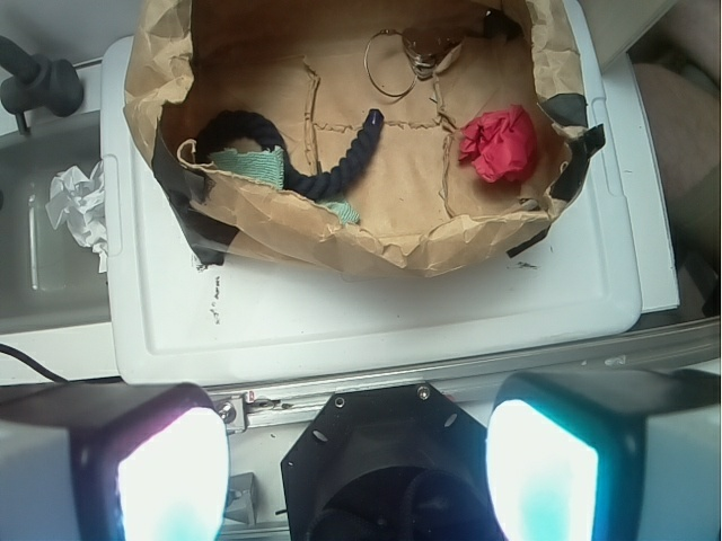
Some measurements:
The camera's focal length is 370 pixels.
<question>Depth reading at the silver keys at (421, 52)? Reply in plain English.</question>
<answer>Depth: 28.7 centimeters.</answer>
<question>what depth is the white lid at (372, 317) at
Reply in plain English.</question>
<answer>28.2 centimeters from the camera.</answer>
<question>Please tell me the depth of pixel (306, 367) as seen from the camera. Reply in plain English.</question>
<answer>Pixel (306, 367) sits about 28.0 centimeters away.</answer>
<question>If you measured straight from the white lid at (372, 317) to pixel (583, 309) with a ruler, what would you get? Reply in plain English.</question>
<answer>I get 16.4 centimeters.</answer>
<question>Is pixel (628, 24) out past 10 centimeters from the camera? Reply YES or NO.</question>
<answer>YES</answer>
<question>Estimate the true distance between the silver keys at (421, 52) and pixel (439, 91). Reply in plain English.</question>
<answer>Approximately 3.4 centimeters.</answer>
